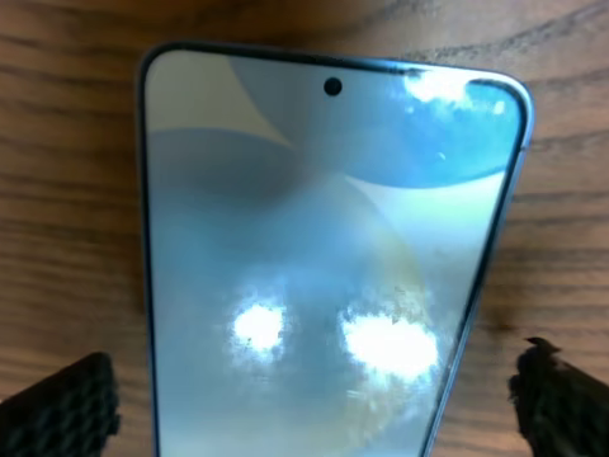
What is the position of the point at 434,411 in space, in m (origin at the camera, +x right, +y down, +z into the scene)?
(0.036, 0.051, 0.113)

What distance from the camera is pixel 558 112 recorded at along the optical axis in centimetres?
8.5

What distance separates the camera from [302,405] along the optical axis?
4.46 inches

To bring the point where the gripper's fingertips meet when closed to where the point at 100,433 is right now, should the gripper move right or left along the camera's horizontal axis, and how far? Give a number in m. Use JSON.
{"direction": "left", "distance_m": 0.043}

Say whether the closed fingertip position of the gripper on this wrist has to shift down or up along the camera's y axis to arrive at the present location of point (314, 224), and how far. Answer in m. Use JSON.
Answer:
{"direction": "up", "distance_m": 0.035}

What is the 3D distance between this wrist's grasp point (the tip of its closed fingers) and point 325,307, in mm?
17

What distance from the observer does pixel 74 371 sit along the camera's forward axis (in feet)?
0.259

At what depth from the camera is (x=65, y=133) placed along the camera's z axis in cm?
9.2

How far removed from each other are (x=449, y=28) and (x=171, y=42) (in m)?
0.056

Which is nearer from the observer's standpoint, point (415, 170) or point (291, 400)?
point (415, 170)

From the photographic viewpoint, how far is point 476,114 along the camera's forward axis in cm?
8.3

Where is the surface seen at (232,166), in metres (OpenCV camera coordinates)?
(-0.016, -0.013, 0.089)

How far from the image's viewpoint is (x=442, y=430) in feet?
0.392

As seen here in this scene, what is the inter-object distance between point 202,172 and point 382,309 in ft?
0.175

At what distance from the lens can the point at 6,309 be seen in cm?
11.2

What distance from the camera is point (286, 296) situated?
3.96 inches

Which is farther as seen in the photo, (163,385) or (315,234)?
(163,385)

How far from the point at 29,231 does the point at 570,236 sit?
0.131m

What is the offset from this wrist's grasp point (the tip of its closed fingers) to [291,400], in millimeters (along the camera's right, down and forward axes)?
(-3, 13, 18)

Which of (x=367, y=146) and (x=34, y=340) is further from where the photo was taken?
(x=34, y=340)

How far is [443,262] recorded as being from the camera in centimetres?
9.5

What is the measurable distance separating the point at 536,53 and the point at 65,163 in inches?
4.11

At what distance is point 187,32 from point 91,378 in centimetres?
7.3

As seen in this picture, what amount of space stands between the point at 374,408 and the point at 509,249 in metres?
0.055

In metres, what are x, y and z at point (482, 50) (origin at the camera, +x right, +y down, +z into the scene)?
(0.036, -0.036, 0.082)
